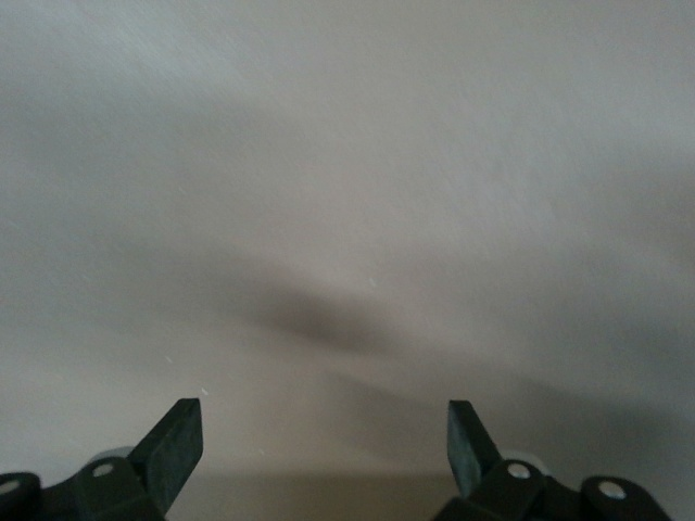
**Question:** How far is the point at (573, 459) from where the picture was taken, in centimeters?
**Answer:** 23.7

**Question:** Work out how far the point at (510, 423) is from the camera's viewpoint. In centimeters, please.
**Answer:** 23.1

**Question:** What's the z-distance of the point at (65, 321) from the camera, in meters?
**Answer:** 0.219

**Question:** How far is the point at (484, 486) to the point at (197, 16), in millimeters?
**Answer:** 209

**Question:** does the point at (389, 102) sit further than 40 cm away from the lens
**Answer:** no

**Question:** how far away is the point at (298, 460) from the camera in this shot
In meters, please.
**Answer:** 0.238

